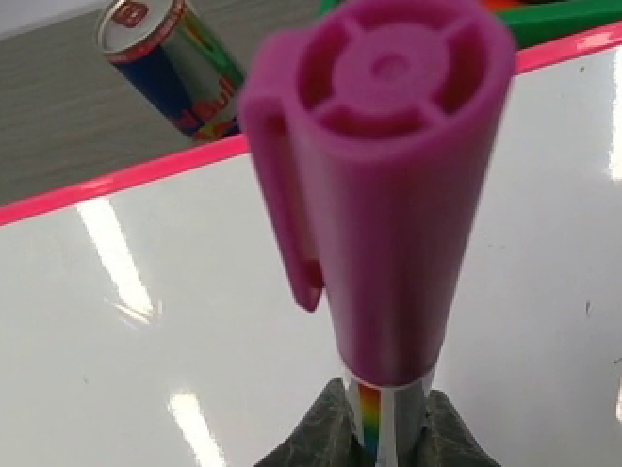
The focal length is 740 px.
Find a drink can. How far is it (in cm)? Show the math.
Pixel: (153, 34)
Endpoints: (141, 93), (213, 35)
Span in the image = √((213 − 141)² + (93 − 35)²) = 92 px
Real span ≈ 4.9 cm
Distance from the camera = focal length × real span ÷ span in the image = 740 × 4.9 ÷ 92 = 39.4 cm
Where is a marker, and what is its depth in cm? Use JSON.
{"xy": [370, 110], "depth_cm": 4.3}
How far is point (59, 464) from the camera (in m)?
0.235
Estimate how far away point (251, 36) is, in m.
0.553
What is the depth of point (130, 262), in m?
0.222
